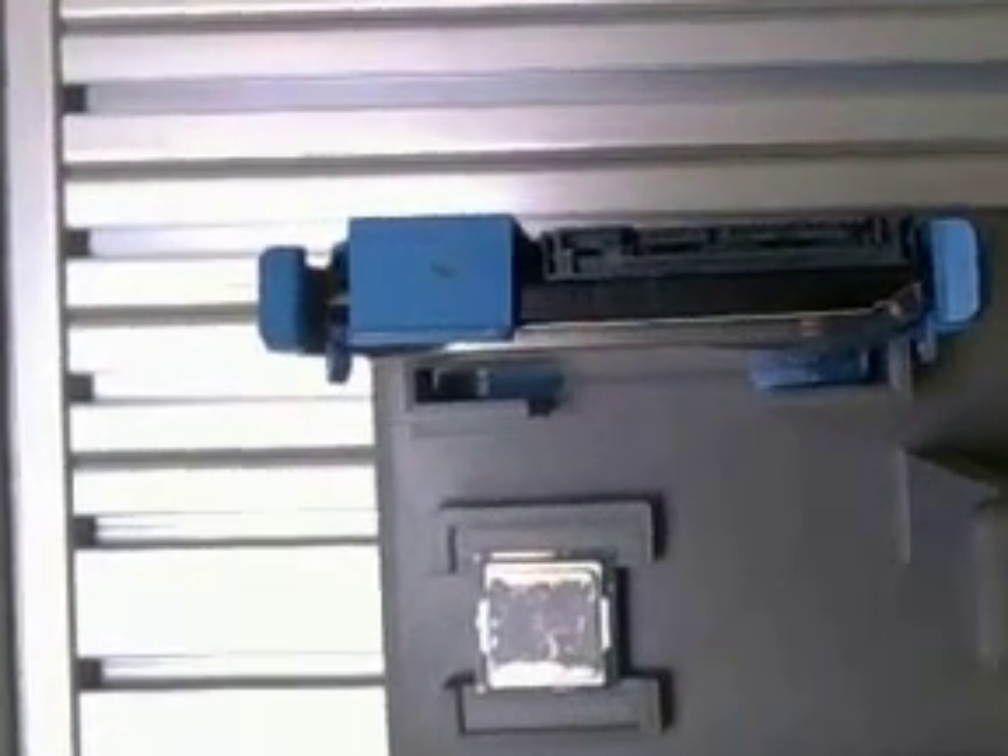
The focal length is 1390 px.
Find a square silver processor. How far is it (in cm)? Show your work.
Location: (544, 610)
Endpoints: (477, 624), (614, 624)
Size in the image = 614 − 477 = 137 px
Physical size ≈ 3.6 cm
Distance = focal length × physical size ÷ size in the image = 1390 × 3.6 ÷ 137 = 36.5 cm
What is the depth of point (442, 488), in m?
0.371
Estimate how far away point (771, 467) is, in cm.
37.1
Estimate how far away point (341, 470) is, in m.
0.379
